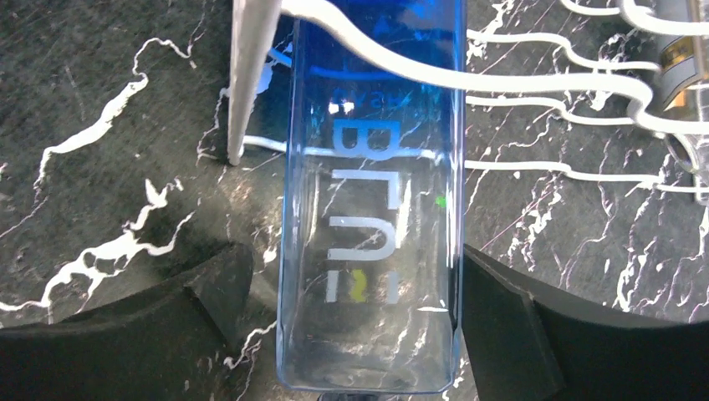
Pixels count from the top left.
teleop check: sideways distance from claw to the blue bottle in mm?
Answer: Right: 5 mm.
